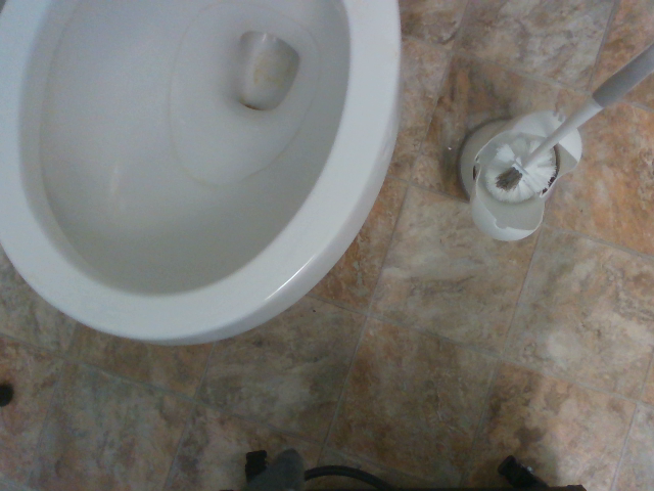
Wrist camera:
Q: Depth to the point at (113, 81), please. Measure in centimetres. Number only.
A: 65
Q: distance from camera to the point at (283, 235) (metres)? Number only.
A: 0.52
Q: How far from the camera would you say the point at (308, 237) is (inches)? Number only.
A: 20
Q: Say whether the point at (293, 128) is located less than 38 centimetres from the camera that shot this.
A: no
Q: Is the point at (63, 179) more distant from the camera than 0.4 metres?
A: yes
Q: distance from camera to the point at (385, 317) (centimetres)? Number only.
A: 88
